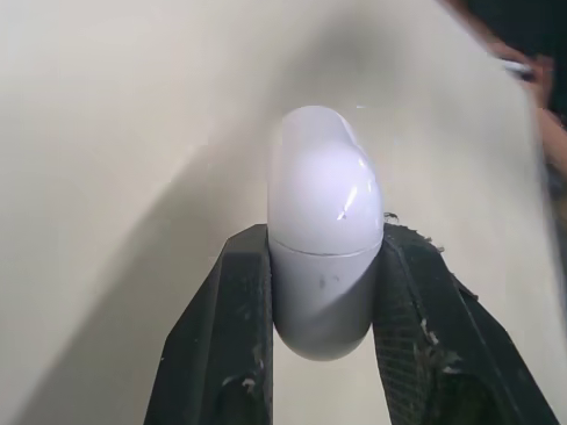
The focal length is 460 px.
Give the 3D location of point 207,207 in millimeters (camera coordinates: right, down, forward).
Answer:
(-25, -2, 152)

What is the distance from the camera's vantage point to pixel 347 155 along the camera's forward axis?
78 mm

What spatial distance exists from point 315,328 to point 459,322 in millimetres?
25

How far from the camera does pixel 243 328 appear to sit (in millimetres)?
63

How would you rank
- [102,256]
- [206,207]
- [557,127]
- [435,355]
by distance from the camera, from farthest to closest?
[557,127] > [206,207] > [102,256] > [435,355]

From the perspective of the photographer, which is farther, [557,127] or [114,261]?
[557,127]

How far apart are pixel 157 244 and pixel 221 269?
6.7 cm

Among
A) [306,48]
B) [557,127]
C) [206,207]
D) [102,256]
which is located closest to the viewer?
[102,256]

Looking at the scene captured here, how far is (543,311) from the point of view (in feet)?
0.867

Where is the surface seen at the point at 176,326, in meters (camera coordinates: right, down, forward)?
(-0.015, 0.016, 0.066)

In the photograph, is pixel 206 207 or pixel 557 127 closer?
pixel 206 207

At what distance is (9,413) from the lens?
92 mm

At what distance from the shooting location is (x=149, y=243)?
13.2cm

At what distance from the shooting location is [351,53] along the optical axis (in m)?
0.290

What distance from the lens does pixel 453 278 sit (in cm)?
7.1

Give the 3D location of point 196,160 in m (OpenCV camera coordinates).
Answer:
(-0.030, -0.018, 0.161)

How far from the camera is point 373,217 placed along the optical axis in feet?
0.246

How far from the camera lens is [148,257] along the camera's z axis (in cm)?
12.9

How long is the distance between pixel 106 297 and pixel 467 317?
0.288 feet

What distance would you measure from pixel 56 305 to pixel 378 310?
0.248ft

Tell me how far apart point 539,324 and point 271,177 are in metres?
0.236

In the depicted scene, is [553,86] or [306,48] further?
[553,86]
